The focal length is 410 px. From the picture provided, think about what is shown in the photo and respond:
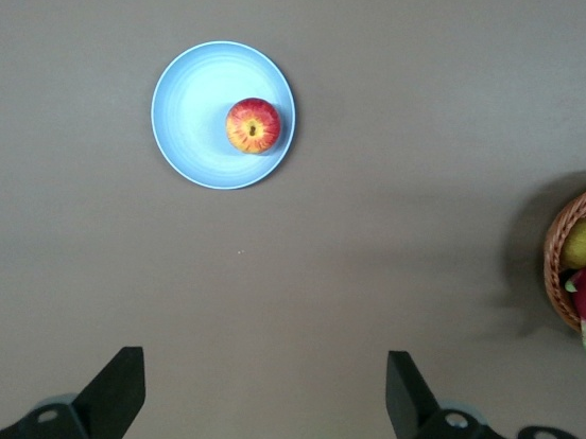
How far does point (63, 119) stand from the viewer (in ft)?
1.960

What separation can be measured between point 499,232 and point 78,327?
2.197 feet

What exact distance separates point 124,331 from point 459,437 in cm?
64.9

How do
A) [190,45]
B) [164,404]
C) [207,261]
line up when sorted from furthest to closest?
[164,404] > [207,261] > [190,45]

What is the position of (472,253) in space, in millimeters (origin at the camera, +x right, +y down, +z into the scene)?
(267, 51, 610)

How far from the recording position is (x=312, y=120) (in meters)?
0.584

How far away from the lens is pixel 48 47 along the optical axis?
0.580 m

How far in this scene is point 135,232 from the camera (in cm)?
62.5

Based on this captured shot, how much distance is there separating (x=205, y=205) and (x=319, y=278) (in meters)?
0.203

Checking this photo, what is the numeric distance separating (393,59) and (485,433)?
21.47 inches

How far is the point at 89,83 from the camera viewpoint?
0.587 meters

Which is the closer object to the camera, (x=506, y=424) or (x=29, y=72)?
(x=29, y=72)

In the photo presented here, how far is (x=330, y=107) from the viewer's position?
22.83 inches

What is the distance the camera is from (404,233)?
60.9cm

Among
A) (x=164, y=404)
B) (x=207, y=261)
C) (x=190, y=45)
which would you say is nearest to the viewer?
(x=190, y=45)

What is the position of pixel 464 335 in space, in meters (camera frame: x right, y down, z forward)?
(0.265, 0.180, 0.634)

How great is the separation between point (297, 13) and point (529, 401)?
68.6cm

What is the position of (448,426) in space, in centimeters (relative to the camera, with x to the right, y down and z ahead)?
(3.9, 5.2, 10.3)

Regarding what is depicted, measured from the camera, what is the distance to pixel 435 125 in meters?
0.579

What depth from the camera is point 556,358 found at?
63.4 cm

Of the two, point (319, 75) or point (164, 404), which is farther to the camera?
point (164, 404)

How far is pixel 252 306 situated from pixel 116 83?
0.386 meters

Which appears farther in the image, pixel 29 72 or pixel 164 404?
pixel 164 404
